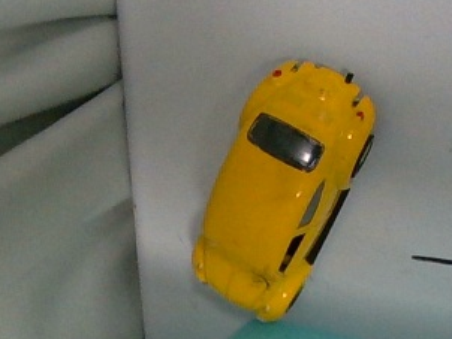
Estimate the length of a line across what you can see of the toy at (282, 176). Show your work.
Real size ~ 10.0 cm
Edges: (225, 297), (334, 71)
Size in pixels = sqrt((334 - 225)**2 + (297 - 71)**2) = 251 px
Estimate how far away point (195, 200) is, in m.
0.274
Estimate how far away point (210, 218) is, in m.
0.225
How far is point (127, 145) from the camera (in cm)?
27.9
